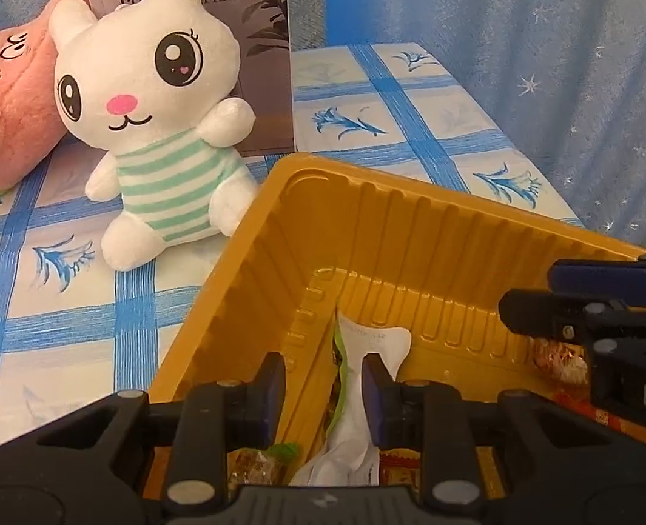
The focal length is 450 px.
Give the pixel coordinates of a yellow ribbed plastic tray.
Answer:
(434, 240)

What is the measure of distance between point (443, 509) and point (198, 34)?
24.2 centimetres

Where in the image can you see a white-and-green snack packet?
(353, 386)

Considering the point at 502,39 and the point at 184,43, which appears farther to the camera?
the point at 502,39

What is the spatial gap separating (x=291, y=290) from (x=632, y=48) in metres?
0.519

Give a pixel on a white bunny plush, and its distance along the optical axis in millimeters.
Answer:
(154,113), 226 millimeters

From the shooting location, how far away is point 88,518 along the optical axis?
50mm

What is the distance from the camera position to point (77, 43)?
0.714ft

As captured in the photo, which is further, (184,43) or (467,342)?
(467,342)

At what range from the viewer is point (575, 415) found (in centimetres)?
7.9

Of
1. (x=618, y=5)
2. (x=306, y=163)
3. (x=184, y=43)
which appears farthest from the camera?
(x=618, y=5)

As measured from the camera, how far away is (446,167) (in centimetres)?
35.2

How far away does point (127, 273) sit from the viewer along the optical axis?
0.287 metres

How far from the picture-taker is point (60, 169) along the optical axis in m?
0.355

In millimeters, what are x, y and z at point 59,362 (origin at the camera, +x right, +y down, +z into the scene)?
(-164, 63, 245)

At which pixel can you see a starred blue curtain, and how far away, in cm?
[579,22], 44.2 cm

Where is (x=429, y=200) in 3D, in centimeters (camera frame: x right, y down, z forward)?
(5.6, -3.3, 23.6)

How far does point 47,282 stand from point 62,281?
0.044 ft

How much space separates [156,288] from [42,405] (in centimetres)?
10.7

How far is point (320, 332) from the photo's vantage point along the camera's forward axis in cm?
26.0

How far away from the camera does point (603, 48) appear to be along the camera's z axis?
439 millimetres
